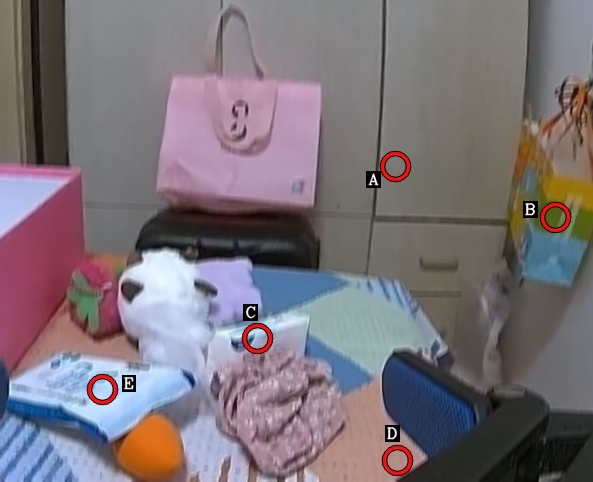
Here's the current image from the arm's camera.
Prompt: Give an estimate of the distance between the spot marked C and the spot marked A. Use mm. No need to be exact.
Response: Looks like 971mm.

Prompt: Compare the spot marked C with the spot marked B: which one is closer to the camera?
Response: The spot marked C is in front.

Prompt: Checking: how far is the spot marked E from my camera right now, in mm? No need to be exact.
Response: Somewhere near 342mm.

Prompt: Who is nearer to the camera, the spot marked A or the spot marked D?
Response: It looks like the spot marked D is nearer.

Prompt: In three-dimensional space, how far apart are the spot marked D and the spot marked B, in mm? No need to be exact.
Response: 689mm or so.

